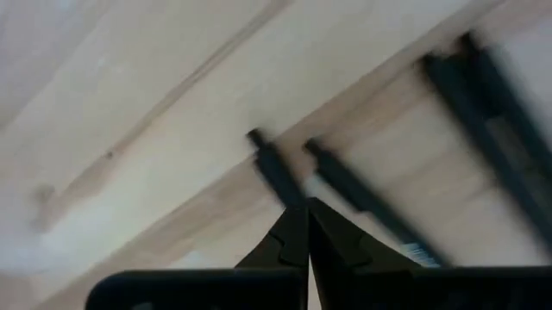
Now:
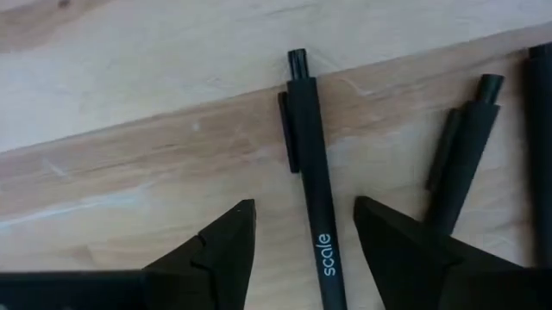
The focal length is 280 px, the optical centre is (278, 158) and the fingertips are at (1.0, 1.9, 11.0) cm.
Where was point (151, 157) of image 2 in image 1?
[195, 228]
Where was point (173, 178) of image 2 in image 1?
[213, 237]
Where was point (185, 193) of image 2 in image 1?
[222, 245]
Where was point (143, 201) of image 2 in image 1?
[200, 258]
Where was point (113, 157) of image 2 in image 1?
[174, 234]
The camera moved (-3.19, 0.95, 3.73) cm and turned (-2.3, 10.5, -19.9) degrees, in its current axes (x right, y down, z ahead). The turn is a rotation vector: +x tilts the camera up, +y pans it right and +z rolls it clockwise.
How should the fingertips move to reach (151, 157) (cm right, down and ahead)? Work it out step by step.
In image 1: (195, 228)
Lens distortion: small
Corrected for the turn = (195, 228) rotated by (2.3, -10.5, 19.9) degrees = (118, 178)
Parallax in x = 118 - 151 = -33 px
Pixels from centre = 118 - 278 = -160 px
Depth = (focal length * move right - pixels from centre * move ahead) / parallax = (280 * (-3.19) - (-160) * 3.73) / (-33) = (-893.2 - (-596.8)) / (-33) = -296.4 / (-33) = 9.0 cm
Right of the camera = (x - centre x) * depth / focal length = (151 - 278) * 9.0 / 280 = -4.1 cm
Down from the camera = (y - centre y) * depth / focal length = (157 - 158) * 9.0 / 280 = 0.0 cm
From the fingertips = (right, down, depth) - fingertips = (-4.1, 0.0, 9.0) - (1.0, 1.9, 11.0) = (-5.1, -1.9, -2.0) cm
Would the fingertips close on that exact spot? no
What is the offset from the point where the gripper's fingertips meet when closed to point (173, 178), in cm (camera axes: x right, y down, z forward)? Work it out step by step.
In image 1: (213, 237)
Lens distortion: small
Corrected for the turn = (213, 237) rotated by (2.3, -10.5, 19.9) degrees = (135, 193)
Parallax in x = 135 - 173 = -38 px
Pixels from centre = 135 - 278 = -143 px
Depth = (focal length * move right - pixels from centre * move ahead) / parallax = (280 * (-3.19) - (-143) * 3.73) / (-38) = (-893.2 - (-533.39)) / (-38) = -359.81 / (-38) = 9.5 cm
Right of the camera = (x - centre x) * depth / focal length = (173 - 278) * 9.5 / 280 = -3.6 cm
Down from the camera = (y - centre y) * depth / focal length = (178 - 158) * 9.5 / 280 = 0.7 cm
From the fingertips = (right, down, depth) - fingertips = (-3.6, 0.7, 9.5) - (1.0, 1.9, 11.0) = (-4.6, -1.2, -1.5) cm
Would the fingertips close on that exact spot? maybe
